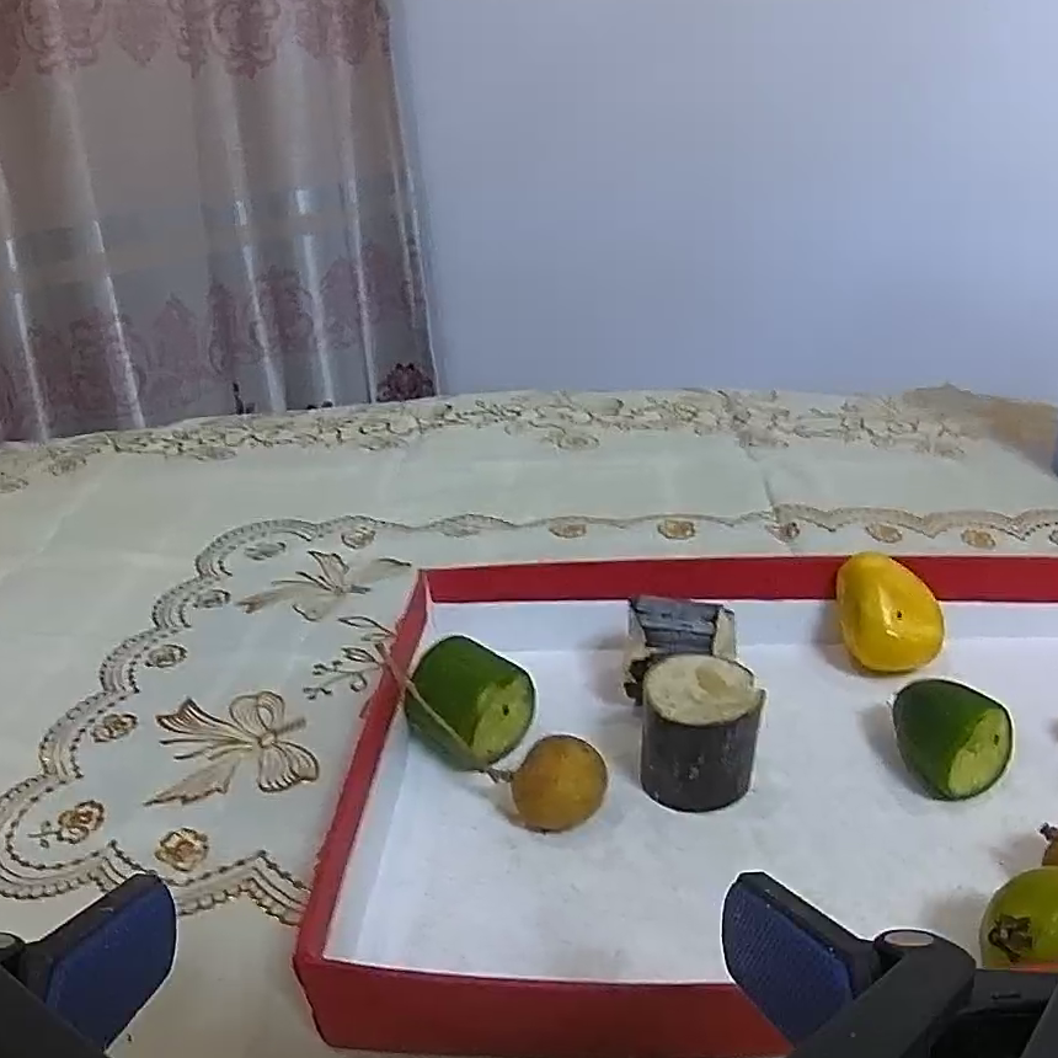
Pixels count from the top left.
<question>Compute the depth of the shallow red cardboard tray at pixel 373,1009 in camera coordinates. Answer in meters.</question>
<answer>0.19 meters</answer>
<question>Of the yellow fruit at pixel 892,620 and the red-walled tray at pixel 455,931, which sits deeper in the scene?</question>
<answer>the yellow fruit</answer>
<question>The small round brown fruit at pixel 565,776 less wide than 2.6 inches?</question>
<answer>yes</answer>
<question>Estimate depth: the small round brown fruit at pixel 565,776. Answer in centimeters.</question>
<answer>25 centimeters</answer>
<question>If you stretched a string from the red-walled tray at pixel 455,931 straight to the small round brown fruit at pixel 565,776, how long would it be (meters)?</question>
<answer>0.05 meters</answer>
